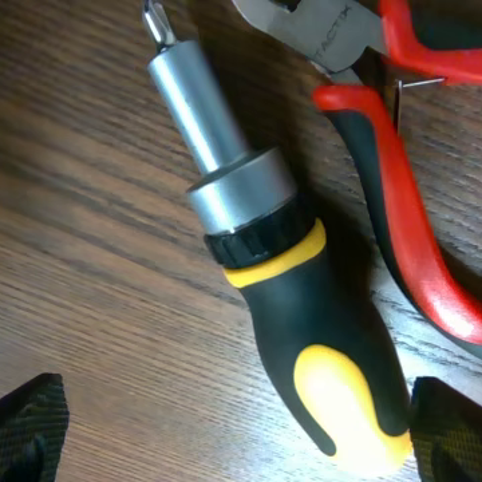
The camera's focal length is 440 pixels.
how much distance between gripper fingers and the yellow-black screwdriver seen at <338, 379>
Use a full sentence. From the end effector fingertips to the yellow-black screwdriver seen at <338, 379> it is 22 mm.
